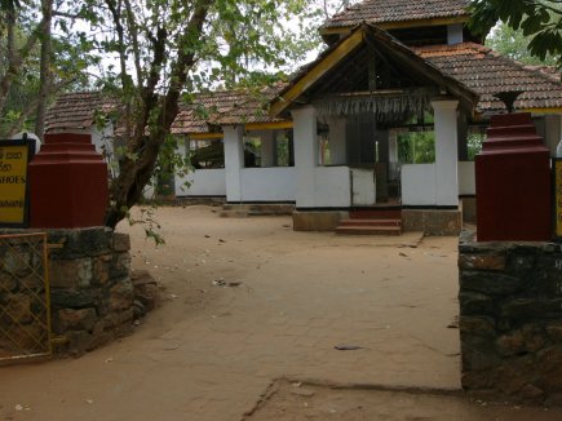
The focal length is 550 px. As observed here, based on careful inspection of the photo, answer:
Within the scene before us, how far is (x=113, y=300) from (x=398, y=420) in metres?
3.01

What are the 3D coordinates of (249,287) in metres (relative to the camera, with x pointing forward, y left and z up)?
(7.05, 0.38, -0.95)

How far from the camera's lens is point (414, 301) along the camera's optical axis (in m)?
6.02

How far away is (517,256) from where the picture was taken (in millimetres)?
3460

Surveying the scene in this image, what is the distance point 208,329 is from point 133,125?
264 cm

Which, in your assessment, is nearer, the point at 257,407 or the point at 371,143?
the point at 257,407

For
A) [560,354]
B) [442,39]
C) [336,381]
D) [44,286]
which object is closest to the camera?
[560,354]

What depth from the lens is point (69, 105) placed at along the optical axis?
21.0 metres

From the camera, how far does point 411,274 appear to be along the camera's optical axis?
24.4 feet

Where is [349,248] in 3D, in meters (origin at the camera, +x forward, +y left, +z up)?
(9.91, -1.24, -0.67)

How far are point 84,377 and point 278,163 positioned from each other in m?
14.6

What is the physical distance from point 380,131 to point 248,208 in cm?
451

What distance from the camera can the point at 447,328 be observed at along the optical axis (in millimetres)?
4989

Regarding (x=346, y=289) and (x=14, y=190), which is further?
(x=346, y=289)

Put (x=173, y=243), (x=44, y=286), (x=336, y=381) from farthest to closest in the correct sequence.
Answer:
1. (x=173, y=243)
2. (x=44, y=286)
3. (x=336, y=381)

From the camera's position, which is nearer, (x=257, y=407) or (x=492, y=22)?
(x=257, y=407)

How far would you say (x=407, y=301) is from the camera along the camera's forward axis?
238 inches

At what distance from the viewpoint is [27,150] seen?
17.0 feet

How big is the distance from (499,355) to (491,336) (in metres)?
0.13

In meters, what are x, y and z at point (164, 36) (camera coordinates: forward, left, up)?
(6.11, 1.29, 1.94)

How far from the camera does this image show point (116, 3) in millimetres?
6089

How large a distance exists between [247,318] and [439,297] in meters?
2.12

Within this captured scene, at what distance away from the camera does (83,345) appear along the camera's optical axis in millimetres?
5017
